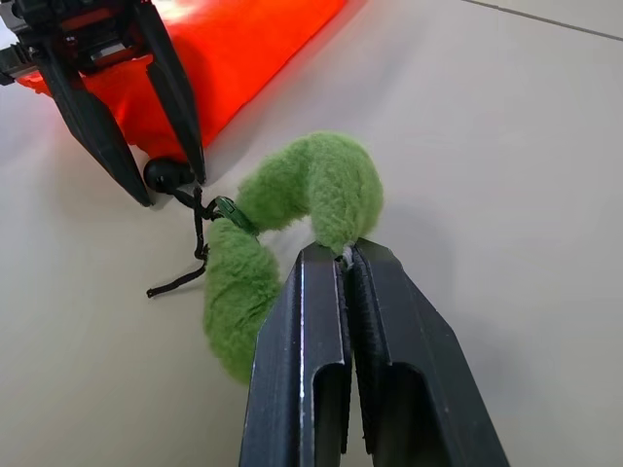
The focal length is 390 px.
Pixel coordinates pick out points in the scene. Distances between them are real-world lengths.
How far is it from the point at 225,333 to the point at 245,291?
1.2cm

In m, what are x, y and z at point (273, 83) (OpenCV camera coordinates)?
(-0.019, -0.087, 0.221)

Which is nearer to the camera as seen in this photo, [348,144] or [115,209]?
[348,144]

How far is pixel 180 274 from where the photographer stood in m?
0.16

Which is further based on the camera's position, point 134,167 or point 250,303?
point 134,167

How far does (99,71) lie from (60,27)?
2.7 cm

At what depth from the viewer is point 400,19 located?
234 mm

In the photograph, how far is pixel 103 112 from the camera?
0.17 m

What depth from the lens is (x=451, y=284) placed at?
134 mm

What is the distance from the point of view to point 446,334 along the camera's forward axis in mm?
65

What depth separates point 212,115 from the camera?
198 millimetres

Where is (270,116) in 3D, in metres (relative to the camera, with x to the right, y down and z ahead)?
(-0.019, -0.063, 0.205)

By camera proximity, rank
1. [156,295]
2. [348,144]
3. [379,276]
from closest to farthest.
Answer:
[379,276]
[348,144]
[156,295]

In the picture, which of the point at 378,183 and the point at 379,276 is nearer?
the point at 379,276

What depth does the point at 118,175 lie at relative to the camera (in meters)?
0.17

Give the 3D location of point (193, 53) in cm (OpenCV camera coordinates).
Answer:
(-5.9, -9.4, 19.8)

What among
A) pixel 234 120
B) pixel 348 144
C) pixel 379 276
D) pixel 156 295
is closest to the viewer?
pixel 379 276

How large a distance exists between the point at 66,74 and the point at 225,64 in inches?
3.01

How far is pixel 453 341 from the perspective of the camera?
0.210ft

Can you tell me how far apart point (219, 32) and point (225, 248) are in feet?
0.50

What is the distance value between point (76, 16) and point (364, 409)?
0.18m

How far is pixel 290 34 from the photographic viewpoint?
0.22 m

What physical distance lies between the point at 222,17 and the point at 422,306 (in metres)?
0.20
